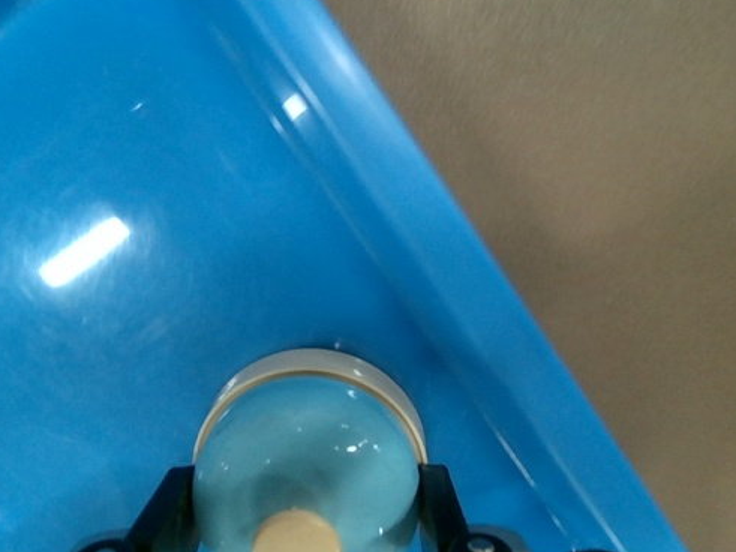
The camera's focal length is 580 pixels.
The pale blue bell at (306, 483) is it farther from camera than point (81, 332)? no
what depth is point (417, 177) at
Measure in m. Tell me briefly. In this image, the depth of point (417, 177) is roughly 0.119 m.
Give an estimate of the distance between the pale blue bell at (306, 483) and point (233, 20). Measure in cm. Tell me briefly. The pale blue bell at (306, 483) and point (233, 20) are 10.6 cm apart.
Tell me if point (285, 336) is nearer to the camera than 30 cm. yes
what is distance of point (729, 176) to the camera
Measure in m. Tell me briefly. The camera is separated from point (729, 176) by 0.150 m.
